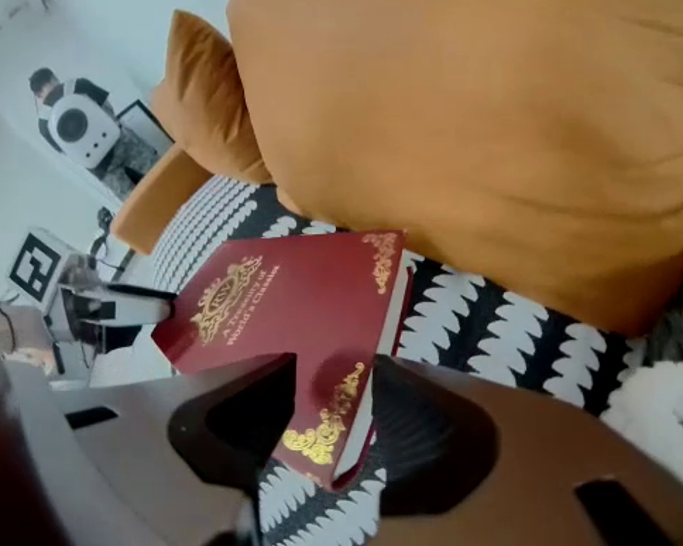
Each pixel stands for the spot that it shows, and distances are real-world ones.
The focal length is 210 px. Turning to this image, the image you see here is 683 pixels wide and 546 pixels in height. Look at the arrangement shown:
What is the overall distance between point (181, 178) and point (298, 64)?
2.417 feet

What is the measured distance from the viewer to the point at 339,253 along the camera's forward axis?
0.179 meters

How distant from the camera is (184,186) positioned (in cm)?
62.6

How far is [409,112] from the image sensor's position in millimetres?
112

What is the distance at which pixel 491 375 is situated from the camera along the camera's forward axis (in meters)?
0.149

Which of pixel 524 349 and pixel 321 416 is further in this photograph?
pixel 524 349

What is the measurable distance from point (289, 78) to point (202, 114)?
0.674ft

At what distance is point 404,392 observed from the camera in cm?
7.5

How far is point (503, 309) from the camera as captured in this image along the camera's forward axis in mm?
168

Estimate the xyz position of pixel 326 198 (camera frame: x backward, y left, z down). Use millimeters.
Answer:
(-238, 17, -88)

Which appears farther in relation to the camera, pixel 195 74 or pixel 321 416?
pixel 195 74

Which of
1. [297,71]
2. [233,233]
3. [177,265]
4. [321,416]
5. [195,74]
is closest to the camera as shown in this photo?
[321,416]

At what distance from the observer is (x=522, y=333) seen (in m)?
0.152

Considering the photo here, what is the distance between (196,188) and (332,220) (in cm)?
69.2

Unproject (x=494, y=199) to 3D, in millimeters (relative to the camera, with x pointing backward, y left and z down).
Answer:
(-116, -100, -45)

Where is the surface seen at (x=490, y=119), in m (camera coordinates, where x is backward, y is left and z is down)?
(-0.087, -0.084, -0.083)

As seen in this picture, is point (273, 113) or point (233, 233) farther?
point (233, 233)

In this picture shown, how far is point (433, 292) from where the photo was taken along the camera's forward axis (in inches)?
7.93

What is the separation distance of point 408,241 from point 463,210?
0.073 metres

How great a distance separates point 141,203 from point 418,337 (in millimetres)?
898

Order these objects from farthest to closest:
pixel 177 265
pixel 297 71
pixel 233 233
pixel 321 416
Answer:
pixel 177 265 → pixel 233 233 → pixel 297 71 → pixel 321 416

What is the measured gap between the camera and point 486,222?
0.131 m

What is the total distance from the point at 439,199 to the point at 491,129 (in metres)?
0.062
